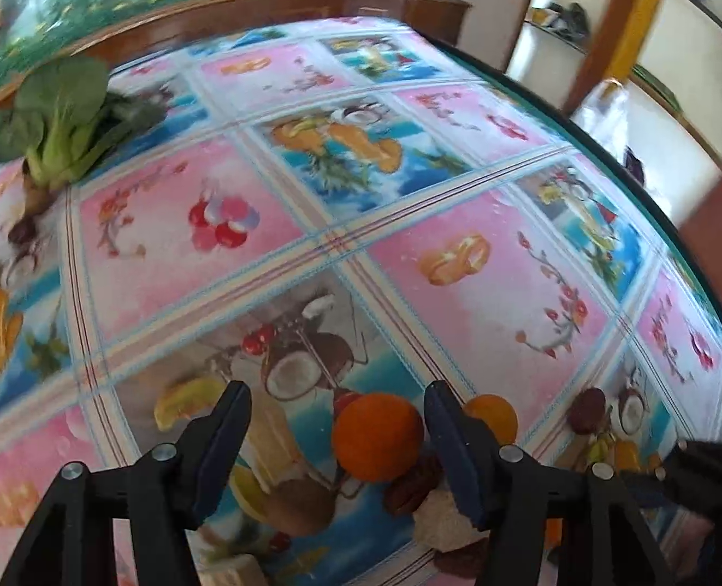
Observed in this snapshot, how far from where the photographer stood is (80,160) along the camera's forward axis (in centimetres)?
16.6

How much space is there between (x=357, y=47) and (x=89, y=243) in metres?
0.355

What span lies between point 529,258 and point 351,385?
0.135 m

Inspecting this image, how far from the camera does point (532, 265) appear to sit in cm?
18.8

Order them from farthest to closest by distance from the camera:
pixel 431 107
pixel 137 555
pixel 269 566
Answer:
pixel 431 107, pixel 269 566, pixel 137 555

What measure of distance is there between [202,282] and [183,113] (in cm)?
18.0

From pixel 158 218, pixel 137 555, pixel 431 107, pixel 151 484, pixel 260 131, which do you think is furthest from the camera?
pixel 431 107

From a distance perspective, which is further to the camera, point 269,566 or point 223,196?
point 223,196

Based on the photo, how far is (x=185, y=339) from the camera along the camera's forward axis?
134 millimetres

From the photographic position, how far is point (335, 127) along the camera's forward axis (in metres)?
0.229

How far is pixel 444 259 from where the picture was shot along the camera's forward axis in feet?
0.581

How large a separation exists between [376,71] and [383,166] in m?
0.179

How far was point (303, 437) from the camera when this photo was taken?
0.400 ft

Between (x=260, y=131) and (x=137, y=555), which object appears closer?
(x=137, y=555)

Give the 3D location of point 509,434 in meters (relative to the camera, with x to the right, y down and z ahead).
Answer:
(0.057, 0.052, 0.110)

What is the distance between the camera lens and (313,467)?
117 millimetres

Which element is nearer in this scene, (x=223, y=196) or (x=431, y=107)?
(x=223, y=196)

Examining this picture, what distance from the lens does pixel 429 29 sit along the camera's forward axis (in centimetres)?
103.2

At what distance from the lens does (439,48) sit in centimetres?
38.5

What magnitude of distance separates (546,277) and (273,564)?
20.6cm

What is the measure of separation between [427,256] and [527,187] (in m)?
0.125

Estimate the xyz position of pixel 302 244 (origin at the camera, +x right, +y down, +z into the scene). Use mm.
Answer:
(-30, -25, 168)

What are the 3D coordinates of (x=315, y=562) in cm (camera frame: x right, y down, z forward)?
(-1.5, 10.2, 9.6)
